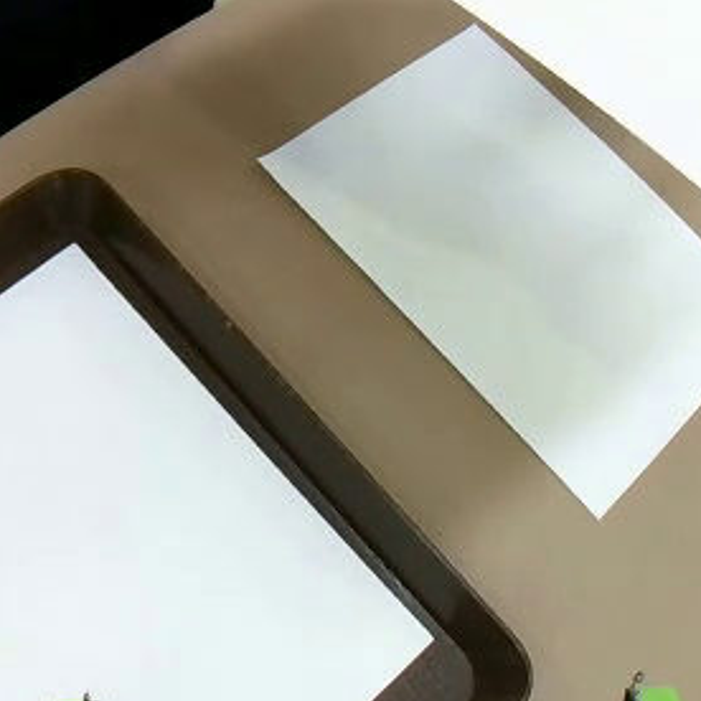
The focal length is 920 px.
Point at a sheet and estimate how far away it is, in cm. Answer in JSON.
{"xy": [486, 209], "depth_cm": 56.5}
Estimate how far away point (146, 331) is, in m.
0.493
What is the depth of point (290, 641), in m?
0.459
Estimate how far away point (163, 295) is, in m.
0.496
